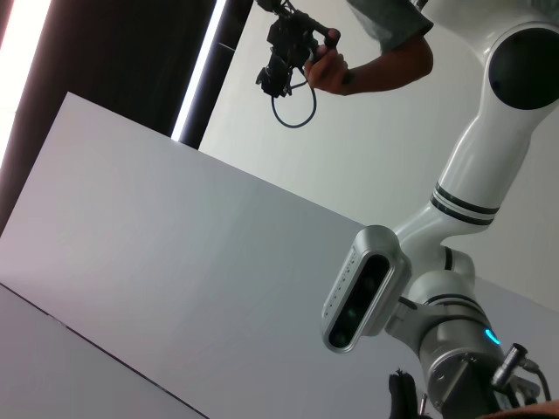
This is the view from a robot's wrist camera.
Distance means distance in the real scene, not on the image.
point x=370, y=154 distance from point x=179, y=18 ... 5.5 ft.
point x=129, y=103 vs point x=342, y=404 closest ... Point x=342, y=404.
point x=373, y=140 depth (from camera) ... 6.8 ft.
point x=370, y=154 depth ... 6.8 ft.
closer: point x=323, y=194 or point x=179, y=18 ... Point x=323, y=194.
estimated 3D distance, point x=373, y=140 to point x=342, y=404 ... 4.7 ft.
